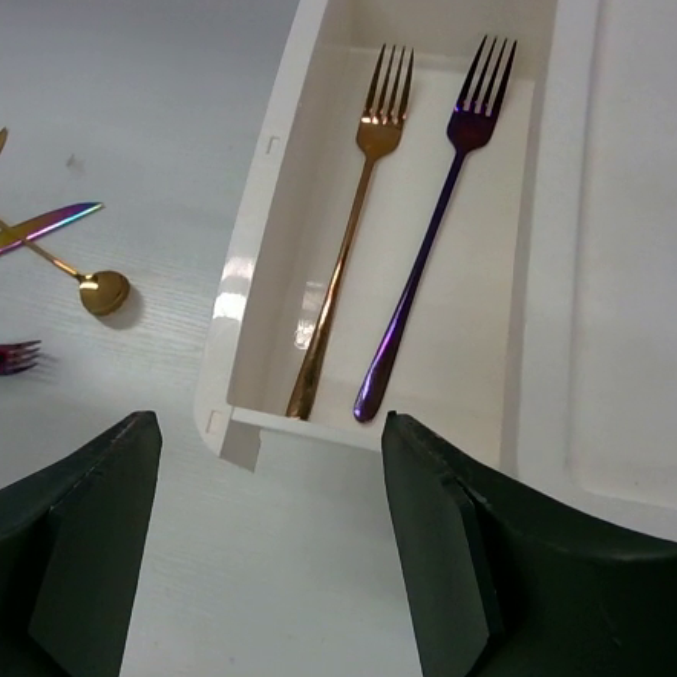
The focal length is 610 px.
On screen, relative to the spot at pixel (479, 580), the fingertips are higher.
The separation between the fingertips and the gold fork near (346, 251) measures 18 cm.
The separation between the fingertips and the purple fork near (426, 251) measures 18 cm.
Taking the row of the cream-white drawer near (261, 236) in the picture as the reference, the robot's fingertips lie below it.
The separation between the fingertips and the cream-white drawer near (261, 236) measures 12 cm.
